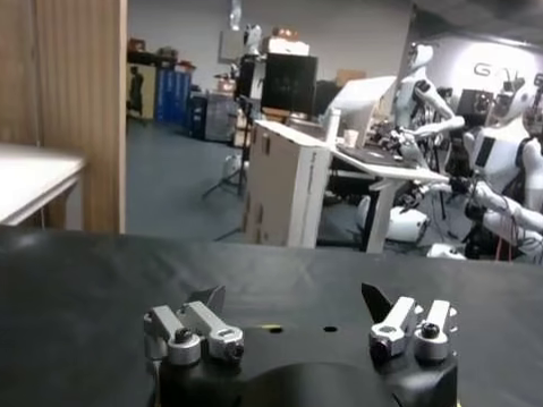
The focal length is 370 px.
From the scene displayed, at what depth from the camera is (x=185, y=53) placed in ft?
20.302

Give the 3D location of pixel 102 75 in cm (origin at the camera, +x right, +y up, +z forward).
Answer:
(-44.1, 33.4, 97.8)

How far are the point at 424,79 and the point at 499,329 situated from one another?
2.555 m

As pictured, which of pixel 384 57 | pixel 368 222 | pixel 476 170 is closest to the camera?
pixel 476 170

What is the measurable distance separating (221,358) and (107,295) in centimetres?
34.0

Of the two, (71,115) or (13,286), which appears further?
(71,115)

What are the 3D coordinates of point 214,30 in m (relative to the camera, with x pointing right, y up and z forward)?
(-0.926, 2.834, 6.101)

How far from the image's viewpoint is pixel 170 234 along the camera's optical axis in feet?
8.424

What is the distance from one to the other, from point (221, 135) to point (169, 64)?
1553 millimetres

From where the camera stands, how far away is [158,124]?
270.15 inches

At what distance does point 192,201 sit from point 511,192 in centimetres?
239.5

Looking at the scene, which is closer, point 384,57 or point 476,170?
point 476,170

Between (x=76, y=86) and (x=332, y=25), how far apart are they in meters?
5.451

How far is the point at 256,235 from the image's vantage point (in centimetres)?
169.1

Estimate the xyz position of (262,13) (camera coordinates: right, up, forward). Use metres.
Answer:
(-0.139, 2.961, 5.784)

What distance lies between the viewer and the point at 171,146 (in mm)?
5372

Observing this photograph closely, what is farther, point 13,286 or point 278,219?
point 278,219

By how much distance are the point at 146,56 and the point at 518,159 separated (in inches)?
239.59

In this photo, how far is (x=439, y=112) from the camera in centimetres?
269.9

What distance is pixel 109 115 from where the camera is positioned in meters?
0.996

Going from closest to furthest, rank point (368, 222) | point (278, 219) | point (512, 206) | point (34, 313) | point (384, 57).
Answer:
point (34, 313) → point (278, 219) → point (512, 206) → point (368, 222) → point (384, 57)

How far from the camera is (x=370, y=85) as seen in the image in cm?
259.9

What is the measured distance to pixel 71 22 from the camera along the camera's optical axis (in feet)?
3.371
